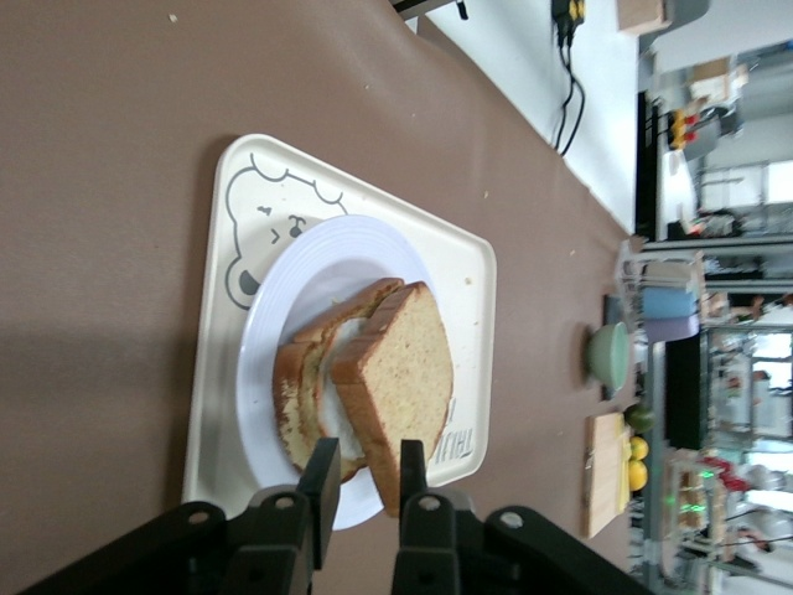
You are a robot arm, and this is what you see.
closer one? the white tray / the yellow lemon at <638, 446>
white tray

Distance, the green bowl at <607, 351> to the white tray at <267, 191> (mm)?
792

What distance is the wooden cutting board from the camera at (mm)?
1030

